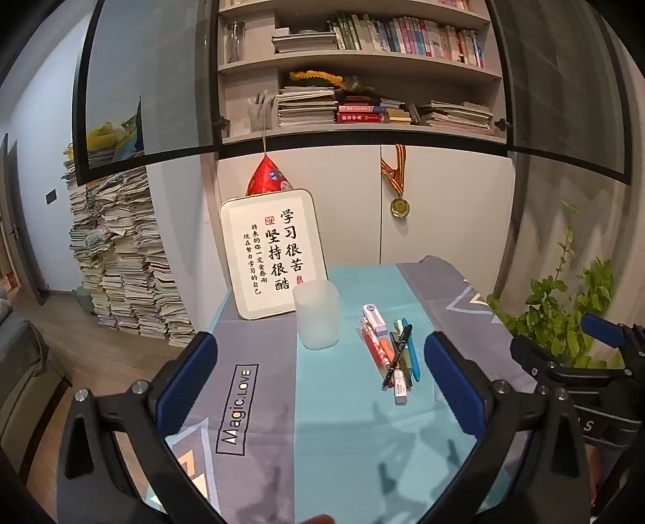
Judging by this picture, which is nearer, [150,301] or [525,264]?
[525,264]

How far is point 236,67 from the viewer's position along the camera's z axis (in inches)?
23.10

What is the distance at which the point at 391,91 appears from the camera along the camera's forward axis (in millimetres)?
779

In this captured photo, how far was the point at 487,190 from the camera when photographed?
2.345ft

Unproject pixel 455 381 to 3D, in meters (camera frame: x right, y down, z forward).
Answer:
(0.050, 0.045, 0.077)

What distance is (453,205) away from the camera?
74.8cm

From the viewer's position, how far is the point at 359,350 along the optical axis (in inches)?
15.35

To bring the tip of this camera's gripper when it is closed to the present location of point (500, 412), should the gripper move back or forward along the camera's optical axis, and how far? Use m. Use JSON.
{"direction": "back", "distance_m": 0.080}

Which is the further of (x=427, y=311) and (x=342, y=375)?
(x=427, y=311)

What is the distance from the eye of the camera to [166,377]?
68 mm

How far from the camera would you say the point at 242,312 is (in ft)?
1.526

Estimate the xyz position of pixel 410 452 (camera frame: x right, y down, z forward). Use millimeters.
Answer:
(104, 226, 218)

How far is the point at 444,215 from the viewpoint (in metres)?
0.766

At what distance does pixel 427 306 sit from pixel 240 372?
37.8cm

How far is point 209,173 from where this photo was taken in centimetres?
69.5

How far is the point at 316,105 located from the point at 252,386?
2.533 feet

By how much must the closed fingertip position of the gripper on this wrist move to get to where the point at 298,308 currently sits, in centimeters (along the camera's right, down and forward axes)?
(-3.8, 3.3, 23.6)

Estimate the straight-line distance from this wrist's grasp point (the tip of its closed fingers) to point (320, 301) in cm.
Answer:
23.4

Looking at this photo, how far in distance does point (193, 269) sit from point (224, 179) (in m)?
0.342

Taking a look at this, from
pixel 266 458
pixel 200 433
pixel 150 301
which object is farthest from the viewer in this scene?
pixel 150 301

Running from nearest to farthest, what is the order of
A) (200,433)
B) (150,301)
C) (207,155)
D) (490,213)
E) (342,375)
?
(200,433)
(342,375)
(207,155)
(490,213)
(150,301)

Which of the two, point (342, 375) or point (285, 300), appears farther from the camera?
point (285, 300)

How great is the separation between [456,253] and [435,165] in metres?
0.337

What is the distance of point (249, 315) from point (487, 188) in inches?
33.59

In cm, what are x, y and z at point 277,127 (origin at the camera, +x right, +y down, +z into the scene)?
(-15.3, -44.6, 71.9)

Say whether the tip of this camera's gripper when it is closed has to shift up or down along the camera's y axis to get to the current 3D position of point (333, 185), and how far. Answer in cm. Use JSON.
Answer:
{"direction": "up", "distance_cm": 27.4}

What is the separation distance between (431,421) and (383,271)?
406mm
